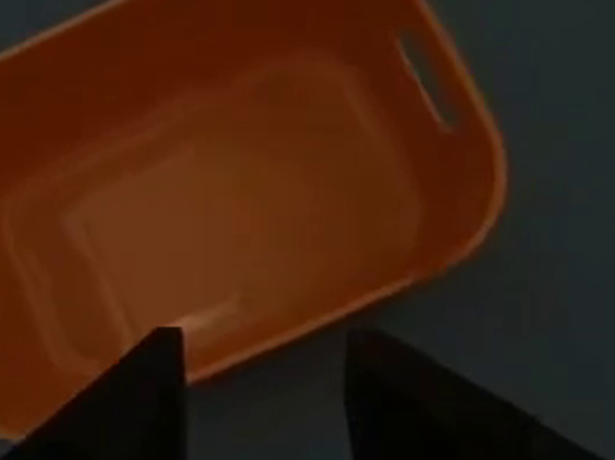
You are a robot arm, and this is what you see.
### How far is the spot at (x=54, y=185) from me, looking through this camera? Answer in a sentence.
The depth is 0.252 meters.

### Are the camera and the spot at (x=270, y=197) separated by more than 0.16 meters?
yes

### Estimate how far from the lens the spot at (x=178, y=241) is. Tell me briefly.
Approximately 0.249 meters.

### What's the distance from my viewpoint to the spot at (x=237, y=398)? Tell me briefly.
0.241 meters from the camera.

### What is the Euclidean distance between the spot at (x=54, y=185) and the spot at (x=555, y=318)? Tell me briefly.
Roughly 0.168 meters in a straight line.

